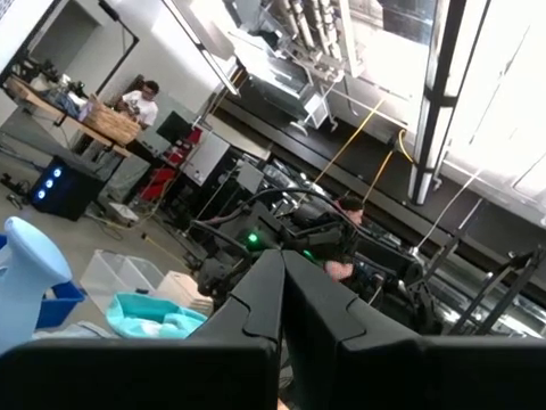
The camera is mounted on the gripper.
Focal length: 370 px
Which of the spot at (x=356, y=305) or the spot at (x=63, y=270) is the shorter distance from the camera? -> the spot at (x=356, y=305)
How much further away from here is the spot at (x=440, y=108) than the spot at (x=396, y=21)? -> 52.7 cm
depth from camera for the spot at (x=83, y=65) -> 437.7 cm
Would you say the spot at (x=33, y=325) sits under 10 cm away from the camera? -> nope
